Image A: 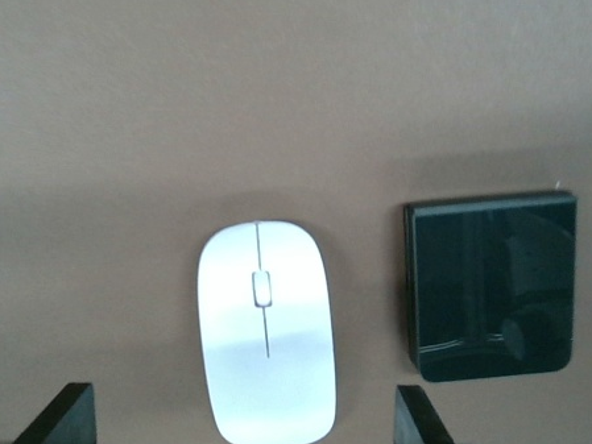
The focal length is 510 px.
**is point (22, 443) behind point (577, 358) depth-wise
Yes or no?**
No

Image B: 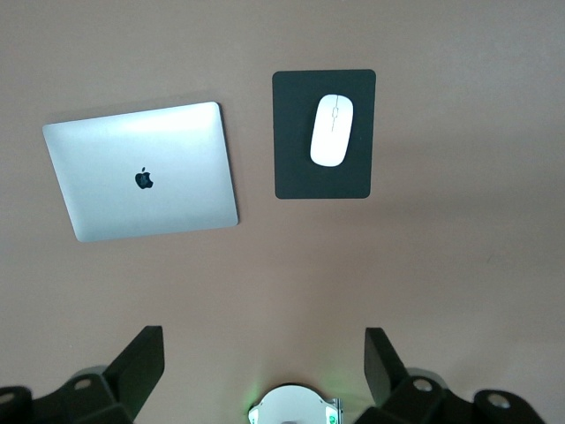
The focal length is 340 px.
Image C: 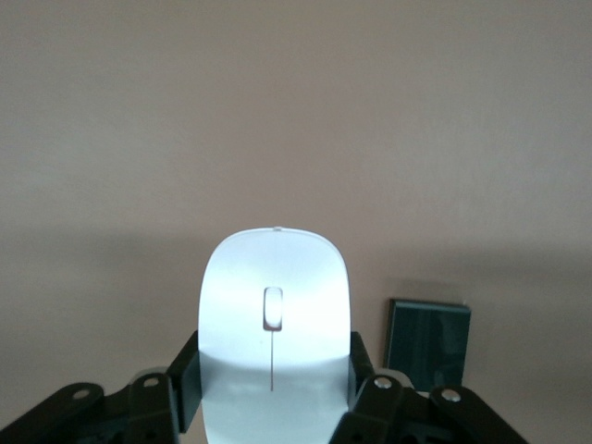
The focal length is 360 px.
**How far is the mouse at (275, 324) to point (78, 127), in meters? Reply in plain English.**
The estimated distance from point (78, 127) to the mouse at (275, 324) is 0.309 meters.

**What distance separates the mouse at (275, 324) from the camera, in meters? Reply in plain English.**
The mouse at (275, 324) is at a depth of 0.130 meters.

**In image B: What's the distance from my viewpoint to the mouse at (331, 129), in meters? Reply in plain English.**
Along the camera's viewing axis, the mouse at (331, 129) is 0.540 meters out.

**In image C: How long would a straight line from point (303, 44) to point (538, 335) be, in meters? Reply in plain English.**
A string stretched from point (303, 44) to point (538, 335) would measure 0.350 meters.

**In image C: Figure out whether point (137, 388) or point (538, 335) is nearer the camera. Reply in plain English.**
Between point (137, 388) and point (538, 335), the nearer to the camera turns out to be point (137, 388).

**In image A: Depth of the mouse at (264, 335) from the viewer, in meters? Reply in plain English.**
Looking through the camera, the mouse at (264, 335) is about 0.220 meters away.

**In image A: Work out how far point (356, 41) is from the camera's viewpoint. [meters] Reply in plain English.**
Measured from the camera, point (356, 41) is 0.216 meters away.

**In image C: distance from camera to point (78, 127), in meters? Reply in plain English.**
Point (78, 127) is at a depth of 0.332 meters.

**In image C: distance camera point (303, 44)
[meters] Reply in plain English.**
From where the picture was taken, point (303, 44) is about 0.323 meters away.

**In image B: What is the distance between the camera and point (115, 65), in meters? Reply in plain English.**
The z-distance from the camera to point (115, 65) is 0.547 meters.

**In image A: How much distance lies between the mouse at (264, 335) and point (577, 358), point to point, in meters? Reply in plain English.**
The estimated distance from point (577, 358) to the mouse at (264, 335) is 0.153 meters.

